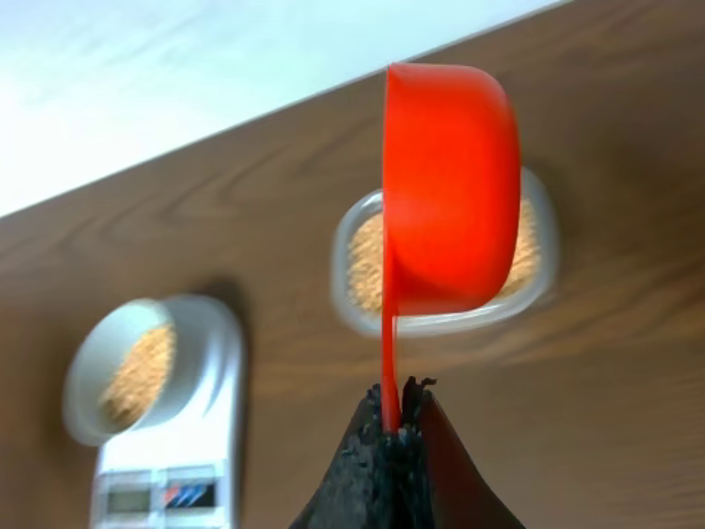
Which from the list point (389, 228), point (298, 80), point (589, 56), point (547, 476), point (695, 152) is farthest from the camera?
point (298, 80)

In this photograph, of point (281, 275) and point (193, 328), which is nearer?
point (193, 328)

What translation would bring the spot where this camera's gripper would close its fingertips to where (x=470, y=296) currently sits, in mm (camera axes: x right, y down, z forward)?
(21, -27, 13)

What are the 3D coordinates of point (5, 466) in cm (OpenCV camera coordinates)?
(-40.0, 23.3, 57.5)

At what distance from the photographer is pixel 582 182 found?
1.275 feet

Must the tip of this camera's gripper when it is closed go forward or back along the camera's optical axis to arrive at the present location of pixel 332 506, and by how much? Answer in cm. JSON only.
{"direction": "back", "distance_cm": 3.3}

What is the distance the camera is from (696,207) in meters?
0.337

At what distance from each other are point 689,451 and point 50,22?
666 millimetres

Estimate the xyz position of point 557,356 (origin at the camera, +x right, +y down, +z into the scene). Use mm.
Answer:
(154, 69, 348)

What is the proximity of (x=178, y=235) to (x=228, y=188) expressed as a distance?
8.5 cm

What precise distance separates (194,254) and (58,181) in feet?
1.045

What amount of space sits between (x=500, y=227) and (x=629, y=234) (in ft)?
1.037

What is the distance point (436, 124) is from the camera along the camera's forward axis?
3.85 inches

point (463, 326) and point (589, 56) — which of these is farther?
point (589, 56)

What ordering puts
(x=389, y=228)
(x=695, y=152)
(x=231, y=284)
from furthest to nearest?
1. (x=231, y=284)
2. (x=695, y=152)
3. (x=389, y=228)

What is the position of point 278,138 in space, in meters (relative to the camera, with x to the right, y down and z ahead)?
(-0.089, -0.152, 0.583)

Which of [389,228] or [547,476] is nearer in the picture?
[389,228]

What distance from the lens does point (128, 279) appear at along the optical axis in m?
0.606

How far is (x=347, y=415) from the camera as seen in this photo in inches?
15.96

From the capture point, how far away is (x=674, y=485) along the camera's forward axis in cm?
28.6

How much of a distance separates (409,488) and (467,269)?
5.0 cm

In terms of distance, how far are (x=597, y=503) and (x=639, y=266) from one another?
6.71 inches

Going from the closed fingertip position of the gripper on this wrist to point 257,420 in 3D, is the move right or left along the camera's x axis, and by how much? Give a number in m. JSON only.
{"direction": "left", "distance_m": 0.092}

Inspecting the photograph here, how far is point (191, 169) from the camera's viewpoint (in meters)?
0.636

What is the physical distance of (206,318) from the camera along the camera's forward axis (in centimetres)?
46.7

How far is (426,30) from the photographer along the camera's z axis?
497 millimetres

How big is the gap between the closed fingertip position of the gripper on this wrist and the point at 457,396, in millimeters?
294
